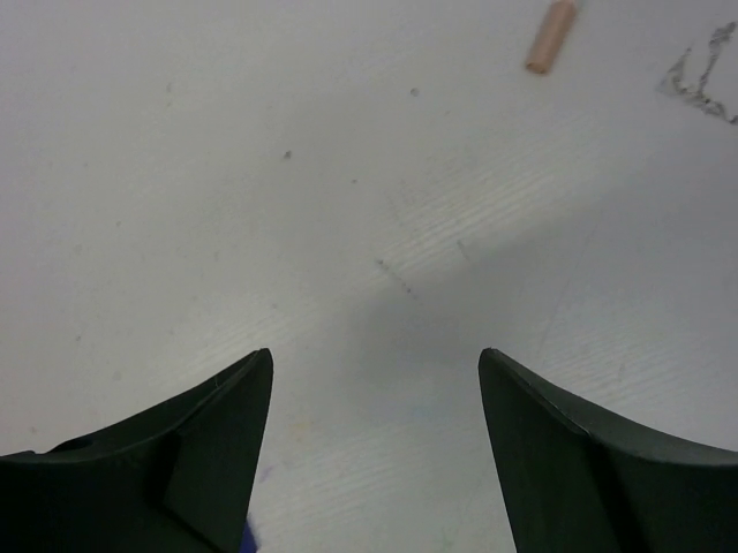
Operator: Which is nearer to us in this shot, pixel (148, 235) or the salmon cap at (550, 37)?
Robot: salmon cap at (550, 37)
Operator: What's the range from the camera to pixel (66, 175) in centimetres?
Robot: 27.6
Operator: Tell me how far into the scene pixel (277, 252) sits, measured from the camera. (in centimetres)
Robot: 25.2
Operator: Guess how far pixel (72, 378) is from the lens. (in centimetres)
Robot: 28.3
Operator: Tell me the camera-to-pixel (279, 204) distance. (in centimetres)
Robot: 25.0
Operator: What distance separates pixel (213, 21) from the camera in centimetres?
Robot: 25.2
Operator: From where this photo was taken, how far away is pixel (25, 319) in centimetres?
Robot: 28.7
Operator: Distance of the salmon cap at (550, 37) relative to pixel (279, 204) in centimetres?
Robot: 16.1
